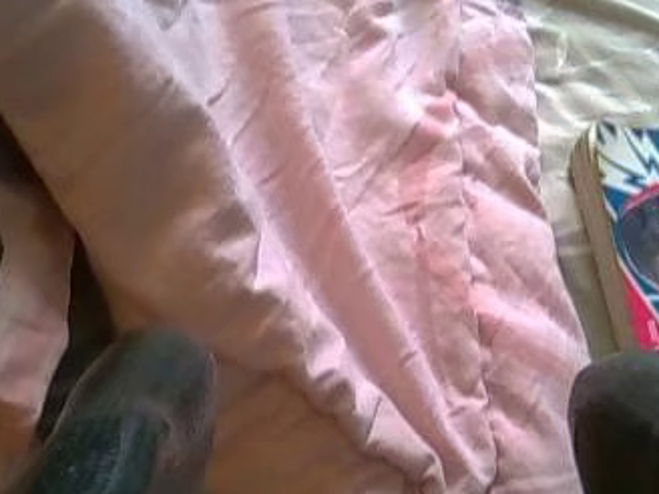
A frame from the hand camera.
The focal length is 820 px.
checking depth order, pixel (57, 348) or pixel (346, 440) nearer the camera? pixel (57, 348)
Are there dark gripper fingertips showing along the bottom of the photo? Yes, dark rounded tips show at the bottom left and bottom right.
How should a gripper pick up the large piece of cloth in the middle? Pinch a raised fold of the fabric gently and lift it slowly so it doesn't snag or slip.
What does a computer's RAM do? It temporarily holds the data and programs the computer is currently using.
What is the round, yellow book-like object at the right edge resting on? It's not round; it has straight edges.
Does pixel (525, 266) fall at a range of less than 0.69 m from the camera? yes
